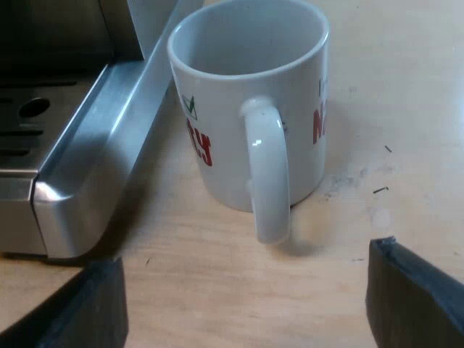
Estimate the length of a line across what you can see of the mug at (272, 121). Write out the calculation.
Actual size ≈ 7.7 cm
Edges: (186, 121), (326, 121)
Size in pixels = 326 − 186 = 140 px
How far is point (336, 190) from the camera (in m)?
0.276
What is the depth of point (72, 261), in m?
0.260
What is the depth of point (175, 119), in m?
0.344
